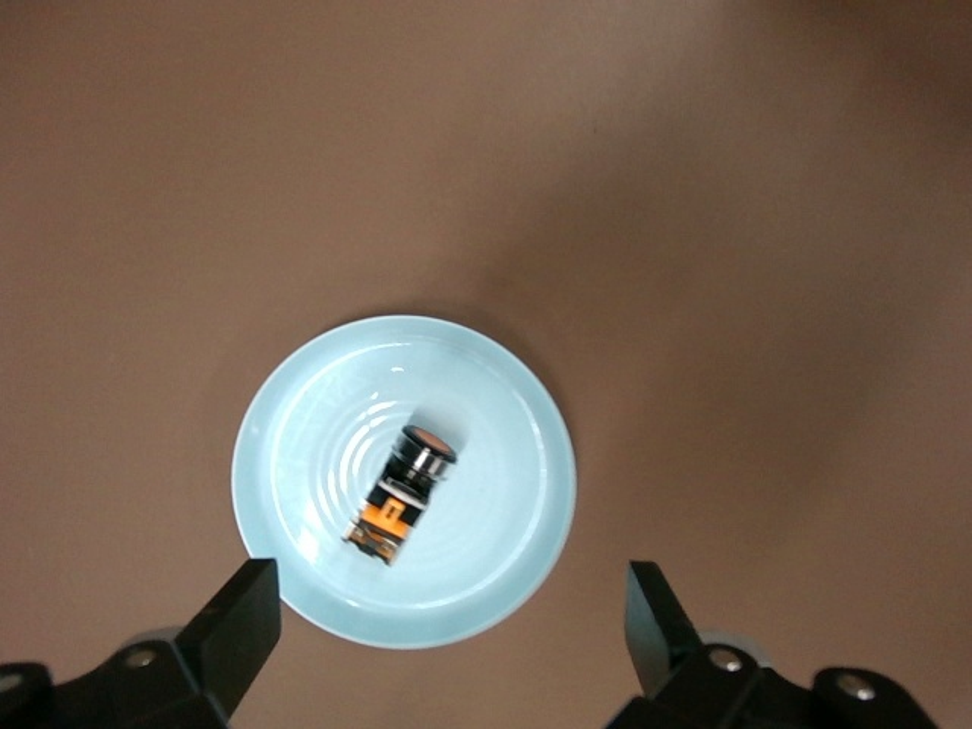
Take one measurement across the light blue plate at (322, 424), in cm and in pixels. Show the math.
Physical span ≈ 18.6 cm
Edges: (284, 362), (523, 602)
Span in pixels = √((523 - 284)² + (602 - 362)²) = 339 px
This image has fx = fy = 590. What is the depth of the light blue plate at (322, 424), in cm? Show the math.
Distance from the camera = focal length × physical span / span in pixels = 590 × 18.6 / 339 = 32.4 cm
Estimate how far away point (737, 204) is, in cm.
32.9
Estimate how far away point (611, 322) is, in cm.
33.3
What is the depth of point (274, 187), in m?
0.32
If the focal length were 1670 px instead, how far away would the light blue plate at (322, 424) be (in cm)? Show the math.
Distance from the camera = focal length × physical span / span in pixels = 1670 × 18.6 / 339 = 91.6 cm
